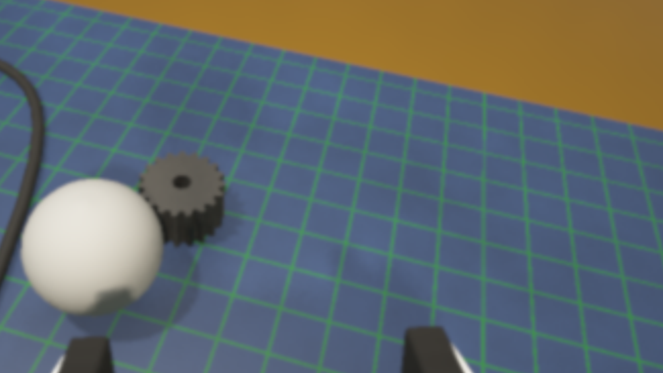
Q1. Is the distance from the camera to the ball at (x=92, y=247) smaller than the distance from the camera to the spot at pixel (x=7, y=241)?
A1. yes

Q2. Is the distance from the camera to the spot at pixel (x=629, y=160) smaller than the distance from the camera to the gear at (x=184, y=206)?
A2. no

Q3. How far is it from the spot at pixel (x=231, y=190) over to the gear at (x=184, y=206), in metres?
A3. ~0.035 metres

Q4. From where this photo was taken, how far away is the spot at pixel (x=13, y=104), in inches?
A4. ~9.3 inches

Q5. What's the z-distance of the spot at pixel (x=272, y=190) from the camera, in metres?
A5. ~0.229 metres

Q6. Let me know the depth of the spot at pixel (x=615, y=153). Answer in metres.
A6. ~0.276 metres

